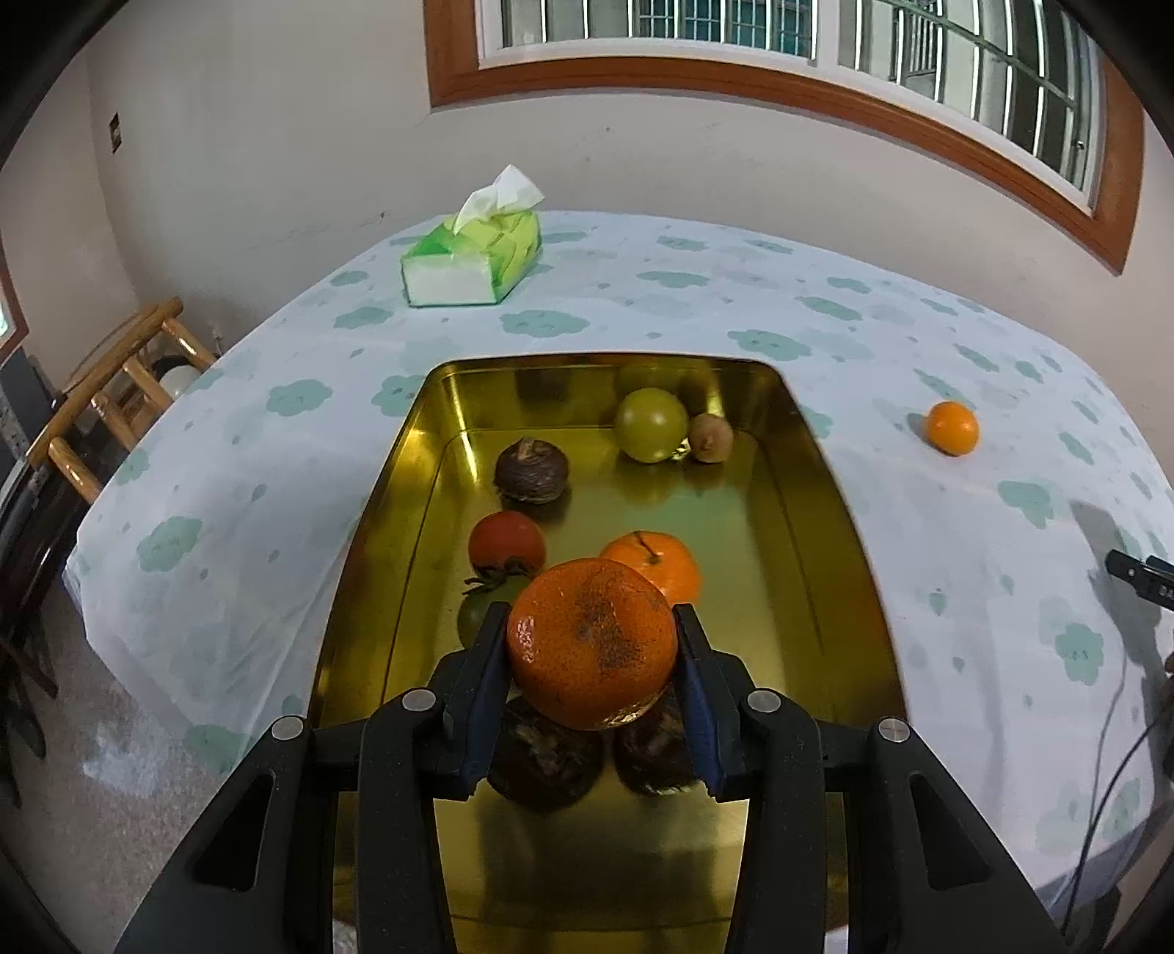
Q1. Suppose the image is rotated so its right edge becomes the top edge. Would the red tomato at pixel <507, 541> be below or above the kiwi?
A1. below

Q2. If the green fruit at pixel <650, 424> were in the middle of the frame, which direction, left or right, would the camera turn to put the small orange at pixel <952, 428> there instead?
A2. right

Q3. If the small orange at pixel <952, 428> and the green fruit at pixel <650, 424> were accidentally swapped, on which side of the small orange at pixel <952, 428> would the green fruit at pixel <650, 424> then be, right or left?
A3. right

